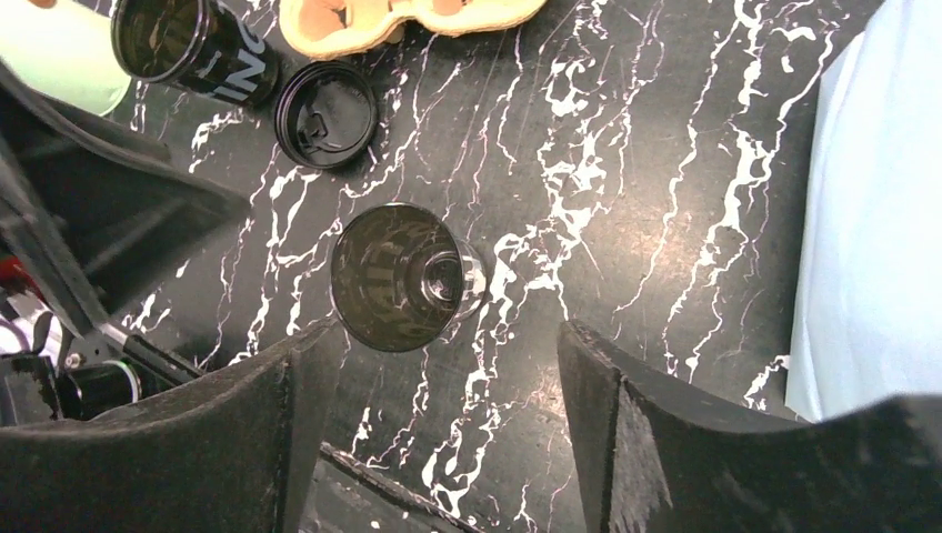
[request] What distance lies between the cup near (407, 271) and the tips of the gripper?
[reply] 22.6 cm.
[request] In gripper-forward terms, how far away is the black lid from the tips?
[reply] 28.9 cm.
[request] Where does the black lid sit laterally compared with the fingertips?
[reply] Left by 11.4 cm.
